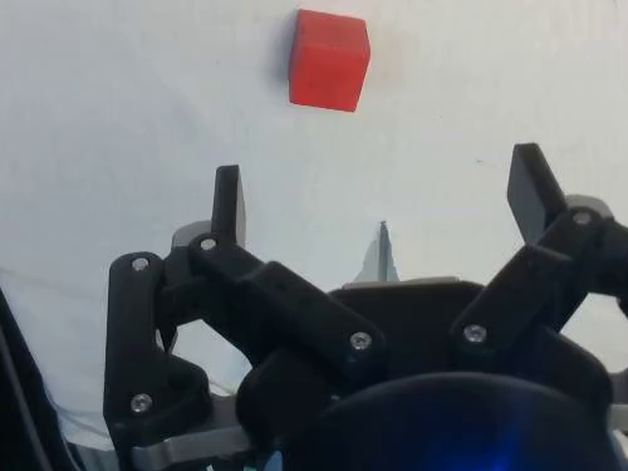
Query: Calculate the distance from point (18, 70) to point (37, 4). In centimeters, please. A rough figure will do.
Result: Looks like 6 centimeters.
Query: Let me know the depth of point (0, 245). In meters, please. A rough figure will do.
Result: I'd say 0.72 meters.
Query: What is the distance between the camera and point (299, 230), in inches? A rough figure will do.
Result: The depth is 28 inches.
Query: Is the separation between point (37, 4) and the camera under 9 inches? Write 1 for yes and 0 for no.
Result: 0
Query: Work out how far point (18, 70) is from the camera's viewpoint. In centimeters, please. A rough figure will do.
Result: Somewhere near 59 centimeters.
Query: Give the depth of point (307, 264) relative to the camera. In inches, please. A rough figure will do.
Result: Around 29 inches.
